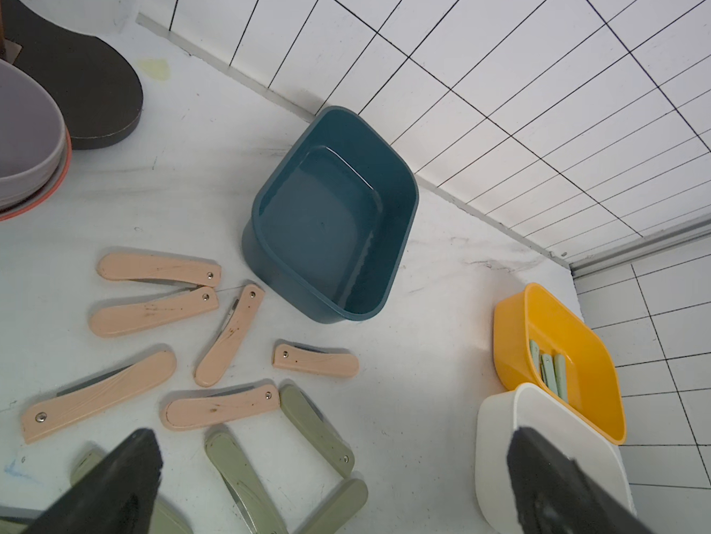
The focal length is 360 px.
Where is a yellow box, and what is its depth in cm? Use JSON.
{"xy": [594, 381], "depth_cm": 59.5}
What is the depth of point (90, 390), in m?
0.257
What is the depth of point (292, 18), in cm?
43.4
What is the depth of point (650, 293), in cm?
73.5
